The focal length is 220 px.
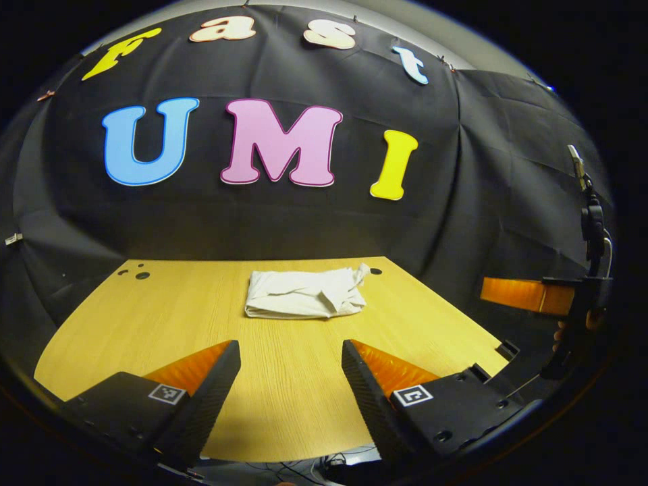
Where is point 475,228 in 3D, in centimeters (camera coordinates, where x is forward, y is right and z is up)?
(81.9, 70.7, 7.9)

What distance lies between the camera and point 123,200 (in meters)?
0.456

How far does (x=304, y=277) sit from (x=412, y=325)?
335 millimetres

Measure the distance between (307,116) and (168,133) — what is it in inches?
16.40

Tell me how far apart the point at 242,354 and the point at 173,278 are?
1.328ft

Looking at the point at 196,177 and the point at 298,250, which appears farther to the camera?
the point at 298,250

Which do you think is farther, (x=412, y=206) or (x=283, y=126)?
(x=412, y=206)

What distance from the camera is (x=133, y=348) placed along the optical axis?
25.6 centimetres

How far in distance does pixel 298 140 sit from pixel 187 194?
38.5cm

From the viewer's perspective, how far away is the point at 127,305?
369 millimetres

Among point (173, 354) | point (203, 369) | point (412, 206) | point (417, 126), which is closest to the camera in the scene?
point (203, 369)

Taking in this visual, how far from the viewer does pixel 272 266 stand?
0.744 metres

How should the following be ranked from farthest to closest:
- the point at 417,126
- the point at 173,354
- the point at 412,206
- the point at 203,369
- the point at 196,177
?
the point at 412,206
the point at 417,126
the point at 196,177
the point at 173,354
the point at 203,369

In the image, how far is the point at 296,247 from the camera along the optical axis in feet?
2.554

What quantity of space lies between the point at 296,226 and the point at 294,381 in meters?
0.548

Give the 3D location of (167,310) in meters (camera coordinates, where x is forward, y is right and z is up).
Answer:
(0.412, -0.385, -0.193)

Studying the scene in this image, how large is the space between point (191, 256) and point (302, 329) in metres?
0.519

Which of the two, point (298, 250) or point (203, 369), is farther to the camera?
point (298, 250)

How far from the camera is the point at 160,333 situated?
1.083 ft

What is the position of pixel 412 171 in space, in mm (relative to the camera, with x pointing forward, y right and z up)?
(763, 358, 315)

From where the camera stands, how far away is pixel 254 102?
47.6cm

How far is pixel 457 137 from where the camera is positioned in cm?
74.5

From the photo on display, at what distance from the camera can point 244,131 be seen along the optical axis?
0.508 meters
